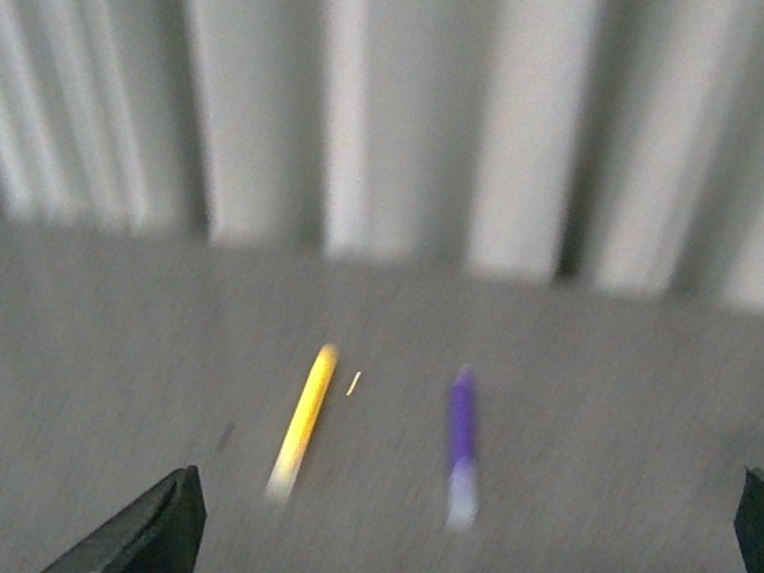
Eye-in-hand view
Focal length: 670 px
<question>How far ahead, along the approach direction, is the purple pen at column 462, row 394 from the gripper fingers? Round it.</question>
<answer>roughly 33 centimetres</answer>
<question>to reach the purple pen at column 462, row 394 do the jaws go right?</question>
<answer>yep</answer>
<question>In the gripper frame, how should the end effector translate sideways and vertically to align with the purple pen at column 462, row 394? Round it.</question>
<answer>right by 4 centimetres, then down by 20 centimetres</answer>
